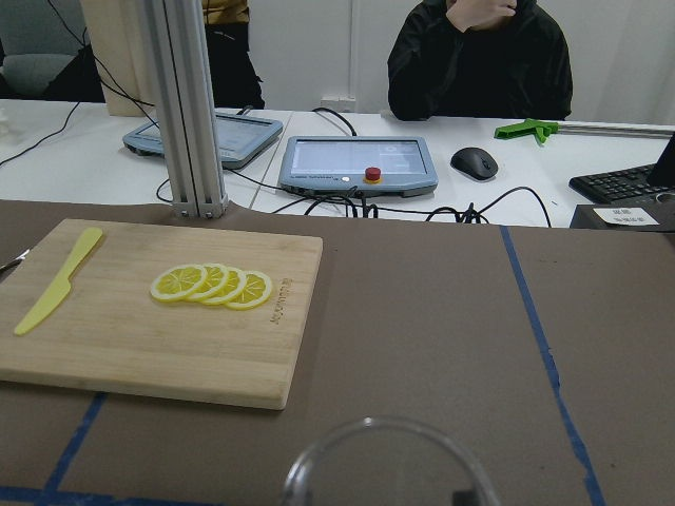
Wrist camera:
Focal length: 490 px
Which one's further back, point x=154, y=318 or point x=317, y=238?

Point x=317, y=238 is further.

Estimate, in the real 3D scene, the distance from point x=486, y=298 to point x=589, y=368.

Looks like 12.0 cm.

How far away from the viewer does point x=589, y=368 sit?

Close to 45.3 cm.

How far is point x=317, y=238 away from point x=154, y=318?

Just about 20.8 cm.

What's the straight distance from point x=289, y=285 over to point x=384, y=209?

Looks like 39.1 cm.

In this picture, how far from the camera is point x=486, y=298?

Roughly 52.9 cm.

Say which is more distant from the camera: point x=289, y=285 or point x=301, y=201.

I think point x=301, y=201.

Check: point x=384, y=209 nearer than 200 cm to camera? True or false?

True.

